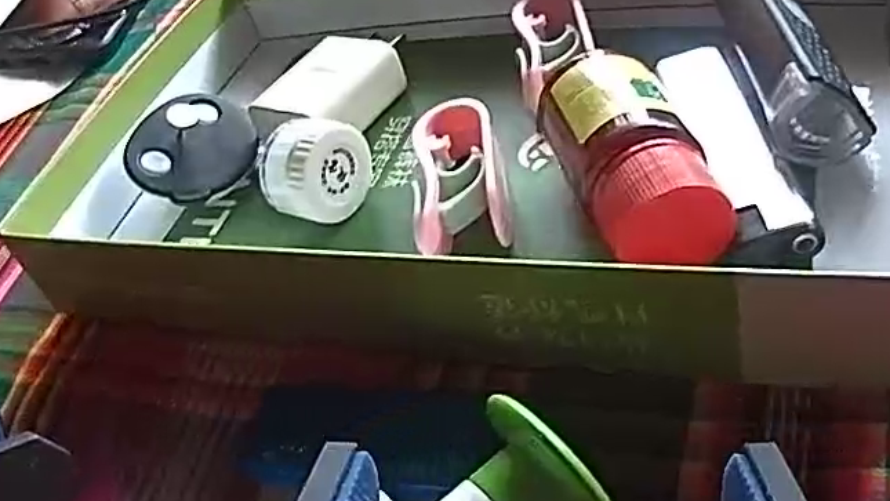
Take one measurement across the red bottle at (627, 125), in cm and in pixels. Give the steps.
Actual size ~ 2.8 cm
Edge pixels: (559, 163), (668, 103)
Size in the image = sqrt((668 - 559)**2 + (163 - 103)**2) = 124 px
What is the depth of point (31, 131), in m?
0.335
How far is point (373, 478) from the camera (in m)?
0.116
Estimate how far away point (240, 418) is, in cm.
19.1
